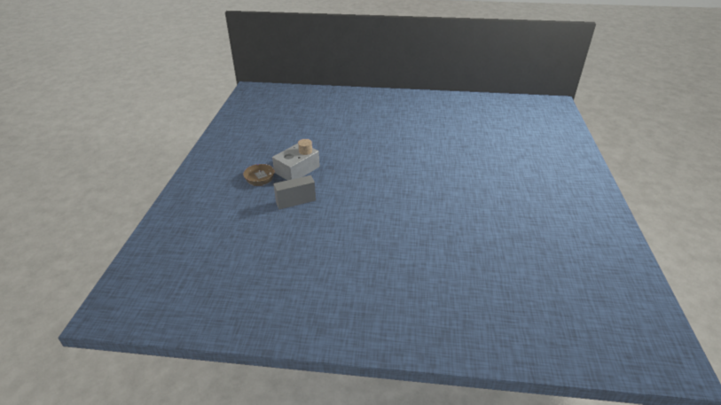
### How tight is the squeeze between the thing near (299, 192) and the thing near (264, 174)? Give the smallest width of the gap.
0.072 metres

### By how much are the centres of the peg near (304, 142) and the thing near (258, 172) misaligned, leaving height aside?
0.127 metres

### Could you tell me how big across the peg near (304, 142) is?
0.034 metres

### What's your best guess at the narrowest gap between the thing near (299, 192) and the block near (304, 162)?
0.062 metres

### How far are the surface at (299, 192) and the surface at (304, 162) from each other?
0.122 metres

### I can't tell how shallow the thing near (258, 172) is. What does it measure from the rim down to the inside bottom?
0.016 metres

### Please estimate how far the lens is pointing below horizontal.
39 degrees

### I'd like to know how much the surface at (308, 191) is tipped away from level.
90 degrees

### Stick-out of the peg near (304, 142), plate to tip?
0.027 metres

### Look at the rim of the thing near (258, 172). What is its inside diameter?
0.074 metres

